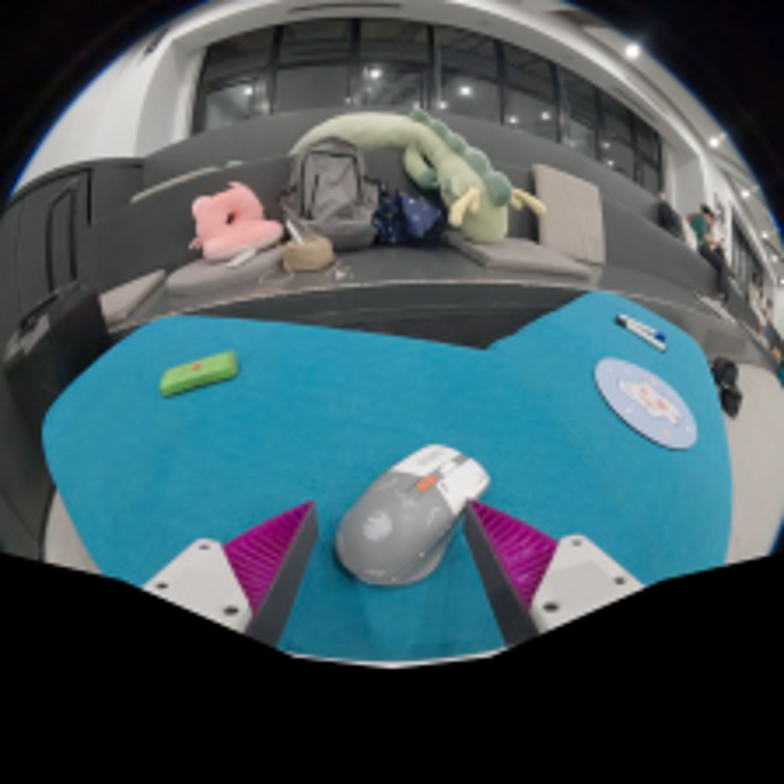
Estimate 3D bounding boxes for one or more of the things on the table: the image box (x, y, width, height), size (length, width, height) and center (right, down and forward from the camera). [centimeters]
gray computer mouse: [336, 444, 154, 140]; [9.6, 5.2, 6.0]; [1.3, 8.1, 17.6] cm

